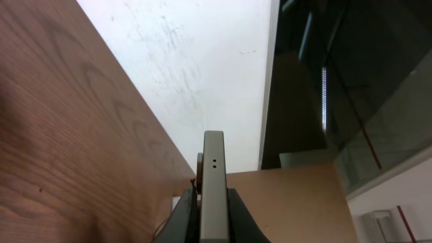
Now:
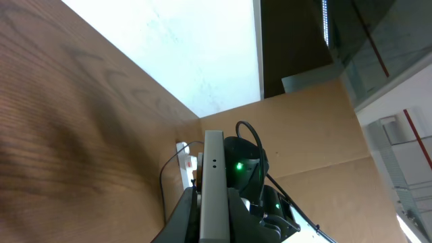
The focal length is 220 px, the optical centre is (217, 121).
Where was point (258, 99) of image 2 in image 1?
[256, 169]
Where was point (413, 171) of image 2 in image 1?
out of view
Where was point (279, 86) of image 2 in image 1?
[277, 161]
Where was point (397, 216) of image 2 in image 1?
out of view
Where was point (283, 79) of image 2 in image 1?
[280, 154]
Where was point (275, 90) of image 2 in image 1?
[272, 164]
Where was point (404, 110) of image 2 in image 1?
[398, 206]
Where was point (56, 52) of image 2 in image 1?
[107, 103]
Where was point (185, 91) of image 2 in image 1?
[191, 149]
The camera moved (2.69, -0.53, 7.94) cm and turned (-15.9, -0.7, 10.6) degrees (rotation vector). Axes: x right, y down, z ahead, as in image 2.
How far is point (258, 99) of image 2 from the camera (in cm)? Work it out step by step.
Same point in image 1: (256, 169)
Lens distortion: small
With the camera's turn undone = (256, 169) rotated by (15.9, 0.7, -10.6) degrees = (261, 99)
Shift in x = 261 - 258 = 3 px, too small to triangulate
Depth ≈ 117.7 cm
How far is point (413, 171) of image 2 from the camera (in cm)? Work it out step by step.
Same point in image 1: out of view, so can't triangulate
Depth ≈ 245.6 cm
